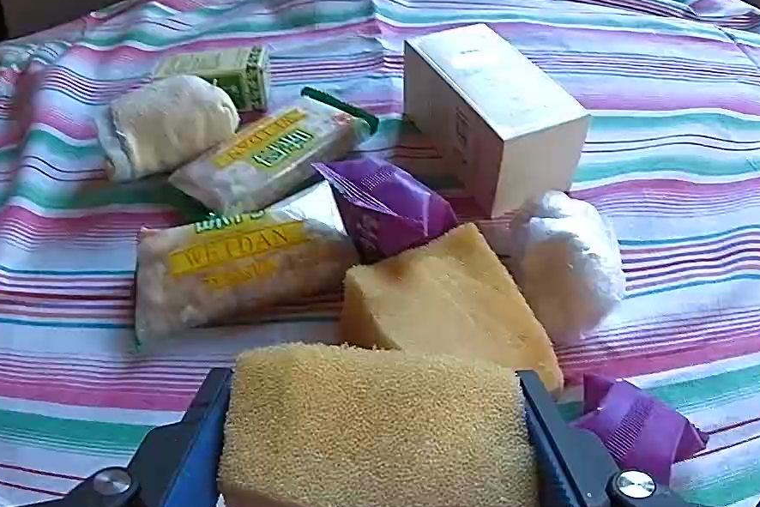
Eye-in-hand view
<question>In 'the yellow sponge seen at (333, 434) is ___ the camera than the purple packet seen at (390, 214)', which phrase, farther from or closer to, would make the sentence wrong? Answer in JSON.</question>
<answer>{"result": "farther from"}</answer>
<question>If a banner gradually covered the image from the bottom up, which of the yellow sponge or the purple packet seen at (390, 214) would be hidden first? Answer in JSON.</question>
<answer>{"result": "the yellow sponge"}</answer>
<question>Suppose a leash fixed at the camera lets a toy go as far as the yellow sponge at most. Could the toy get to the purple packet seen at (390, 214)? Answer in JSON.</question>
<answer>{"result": "no"}</answer>
